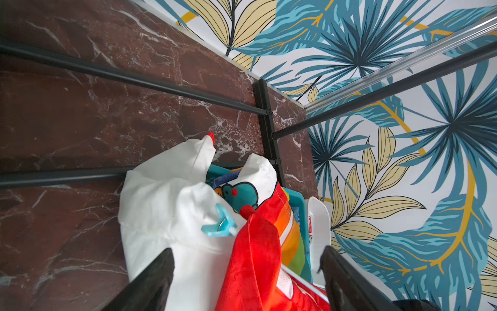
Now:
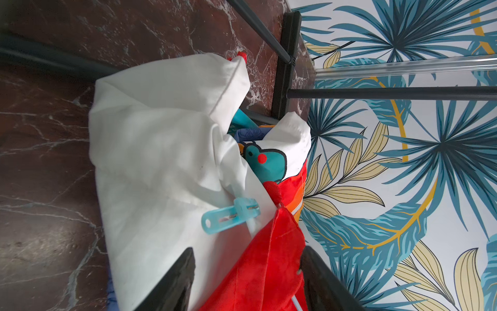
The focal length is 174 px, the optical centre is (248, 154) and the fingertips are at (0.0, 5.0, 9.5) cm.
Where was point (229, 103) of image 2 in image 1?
[201, 164]
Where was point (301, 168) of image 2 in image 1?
[274, 191]
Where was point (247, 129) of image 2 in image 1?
[222, 175]
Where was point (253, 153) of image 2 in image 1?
[228, 191]
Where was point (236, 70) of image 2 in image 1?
[203, 143]
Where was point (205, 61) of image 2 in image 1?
[185, 145]
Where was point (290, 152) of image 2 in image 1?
[255, 181]
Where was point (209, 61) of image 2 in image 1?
[187, 144]
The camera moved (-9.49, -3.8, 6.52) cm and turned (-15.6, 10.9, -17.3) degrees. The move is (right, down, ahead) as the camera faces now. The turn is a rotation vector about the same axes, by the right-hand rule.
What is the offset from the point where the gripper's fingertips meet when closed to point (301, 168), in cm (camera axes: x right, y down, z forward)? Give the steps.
Same point in image 1: (274, 191)
Lens distortion: small
Corrected for the turn = (274, 191) rotated by (15.6, -10.9, 17.3) degrees = (236, 144)
Parallax in x = 236 - 301 = -65 px
Pixels from centre = 236 - 248 = -12 px
Depth = (focal length · move right - pixels from centre · move ahead) / parallax = (174 · (-9.49) - (-12) · 6.52) / (-65) = (-1651.26 - (-78.24)) / (-65) = -1573.02 / (-65) = 24.2 cm
Right of the camera = (x - centre x) · depth / focal length = (301 - 248) · 24.2 / 174 = 7.4 cm
Down from the camera = (y - centre y) · depth / focal length = (168 - 154) · 24.2 / 174 = 1.9 cm
Offset = (right, down, depth) - fingertips = (7.4, 1.9, 24.2) - (0.0, 5.0, 9.5) = (7.4, -3.1, 14.7) cm
Between the fingers? no
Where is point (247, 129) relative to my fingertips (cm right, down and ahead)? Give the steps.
Same point in image 1: (222, 175)
Lens distortion: small
Corrected for the turn = (222, 175) rotated by (15.6, -10.9, 17.3) degrees = (188, 113)
Parallax in x = 188 - 247 = -59 px
Pixels from centre = 188 - 248 = -60 px
Depth = (focal length · move right - pixels from centre · move ahead) / parallax = (174 · (-9.49) - (-60) · 6.52) / (-59) = (-1651.26 - (-391.2)) / (-59) = -1260.06 / (-59) = 21.4 cm
Right of the camera = (x - centre x) · depth / focal length = (247 - 248) · 21.4 / 174 = -0.1 cm
Down from the camera = (y - centre y) · depth / focal length = (129 - 154) · 21.4 / 174 = -3.1 cm
Offset = (right, down, depth) - fingertips = (-0.1, -3.1, 21.4) - (0.0, 5.0, 9.5) = (-0.1, -8.1, 11.9) cm
Between the fingers? no
